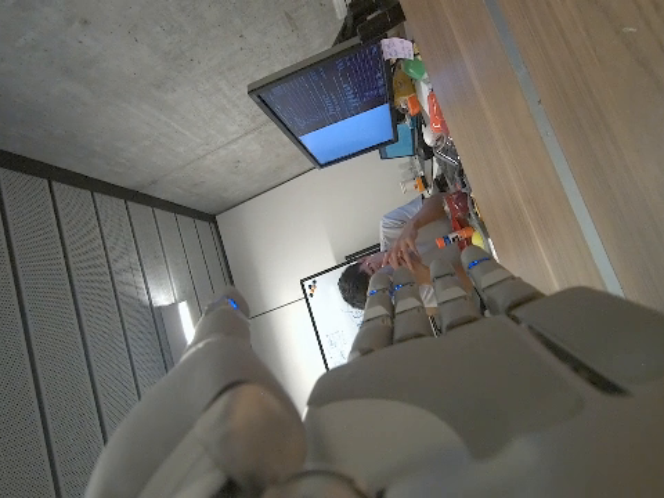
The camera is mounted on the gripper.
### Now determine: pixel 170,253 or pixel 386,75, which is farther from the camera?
pixel 170,253

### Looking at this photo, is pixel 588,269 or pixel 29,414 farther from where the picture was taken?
pixel 29,414

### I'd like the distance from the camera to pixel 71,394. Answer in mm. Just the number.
1228

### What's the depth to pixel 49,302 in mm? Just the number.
1275

